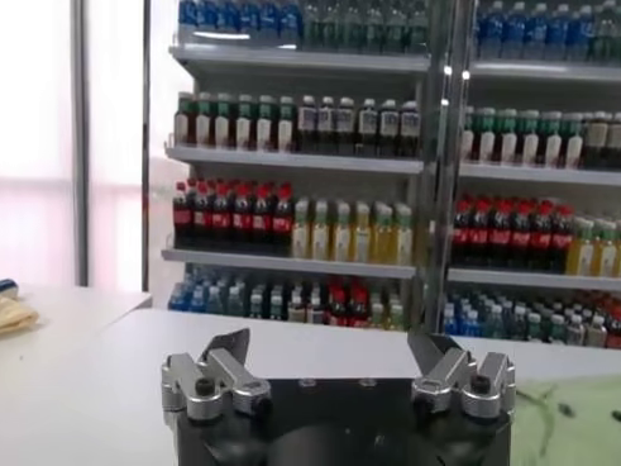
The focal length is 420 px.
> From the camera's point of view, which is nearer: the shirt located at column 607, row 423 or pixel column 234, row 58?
shirt located at column 607, row 423
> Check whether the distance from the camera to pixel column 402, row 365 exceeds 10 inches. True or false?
true
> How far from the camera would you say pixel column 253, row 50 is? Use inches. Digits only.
54.8
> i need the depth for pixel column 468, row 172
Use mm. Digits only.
1392
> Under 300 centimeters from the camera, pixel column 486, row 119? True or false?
true
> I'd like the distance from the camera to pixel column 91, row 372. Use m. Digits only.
0.479
